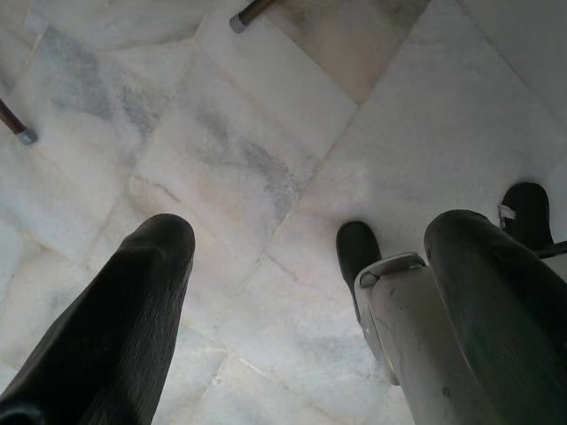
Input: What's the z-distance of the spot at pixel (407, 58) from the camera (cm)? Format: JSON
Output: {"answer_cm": 56.4}
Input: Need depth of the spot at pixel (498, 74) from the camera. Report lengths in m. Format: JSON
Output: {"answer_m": 0.556}
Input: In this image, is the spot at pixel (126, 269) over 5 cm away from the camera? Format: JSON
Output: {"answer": true}
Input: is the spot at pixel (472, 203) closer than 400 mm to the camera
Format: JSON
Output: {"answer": false}
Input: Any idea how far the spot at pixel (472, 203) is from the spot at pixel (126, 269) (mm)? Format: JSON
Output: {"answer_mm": 603}
